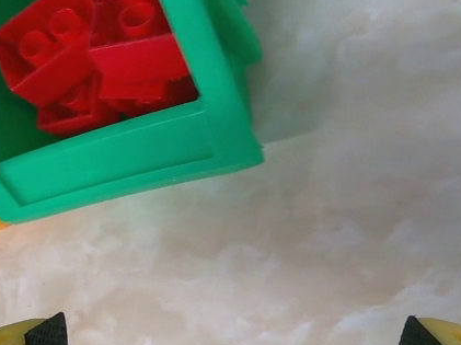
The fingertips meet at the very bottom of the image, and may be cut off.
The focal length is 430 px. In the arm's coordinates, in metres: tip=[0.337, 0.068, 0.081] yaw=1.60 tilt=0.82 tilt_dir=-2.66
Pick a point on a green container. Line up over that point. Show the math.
Green container: at (27, 173)
Where the gripper would land: (314, 322)
Offset right in the image ~ -0.100 m
Offset up in the image ~ 0.057 m
Image right, in the arm's axes = (cos(yaw), sin(yaw)) = (cos(1.60), sin(1.60)) = (-0.029, 1.000)
Image up, in the arm's axes = (-sin(yaw), cos(yaw)) = (-1.000, -0.029)
Move = offset right * image right + offset up * image up = -0.100 * (-0.029, 1.000) + 0.057 * (-1.000, -0.029) = (-0.054, -0.102) m
Goal = tip + move = (0.337, 0.068) + (-0.054, -0.102) = (0.283, -0.034) m
Length of the move = sqrt((-0.054)**2 + (-0.102)**2) = 0.115 m
Already lined up (within 0.02 m)? 0.115 >= 0.02, so no
